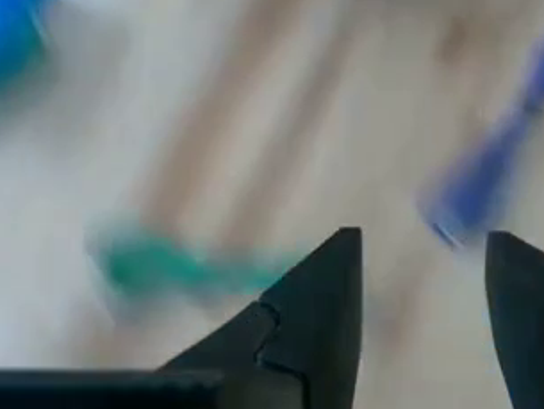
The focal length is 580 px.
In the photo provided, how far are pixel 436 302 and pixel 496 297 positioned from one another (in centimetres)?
25.5

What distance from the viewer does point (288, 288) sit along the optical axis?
81mm

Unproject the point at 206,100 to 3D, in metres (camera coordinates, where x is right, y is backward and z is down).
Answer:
(-0.044, -0.408, -0.072)

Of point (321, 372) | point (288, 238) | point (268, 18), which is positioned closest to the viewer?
point (321, 372)

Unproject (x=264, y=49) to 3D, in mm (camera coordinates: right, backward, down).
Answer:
(-4, -410, -110)

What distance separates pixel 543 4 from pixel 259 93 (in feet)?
0.686

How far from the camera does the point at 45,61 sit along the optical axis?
1.462 ft

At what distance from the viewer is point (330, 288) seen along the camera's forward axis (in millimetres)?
80

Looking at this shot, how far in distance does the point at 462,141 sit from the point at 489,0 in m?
0.111

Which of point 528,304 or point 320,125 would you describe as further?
point 320,125

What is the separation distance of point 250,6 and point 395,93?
129mm

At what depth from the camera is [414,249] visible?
1.141 feet

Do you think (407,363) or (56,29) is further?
(56,29)

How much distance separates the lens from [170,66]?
42.2 centimetres

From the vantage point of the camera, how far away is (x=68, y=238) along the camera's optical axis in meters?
0.401

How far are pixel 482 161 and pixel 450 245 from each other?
0.057 metres

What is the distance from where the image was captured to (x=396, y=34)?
1.281ft

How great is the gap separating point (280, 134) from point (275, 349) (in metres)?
0.330

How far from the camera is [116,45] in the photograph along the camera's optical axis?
437 millimetres

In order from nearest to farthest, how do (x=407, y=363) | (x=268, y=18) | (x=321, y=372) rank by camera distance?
(x=321, y=372) → (x=407, y=363) → (x=268, y=18)

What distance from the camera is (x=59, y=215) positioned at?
16.06 inches

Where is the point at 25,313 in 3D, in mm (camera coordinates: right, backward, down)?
(-149, -393, 66)

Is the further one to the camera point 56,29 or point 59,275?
point 56,29
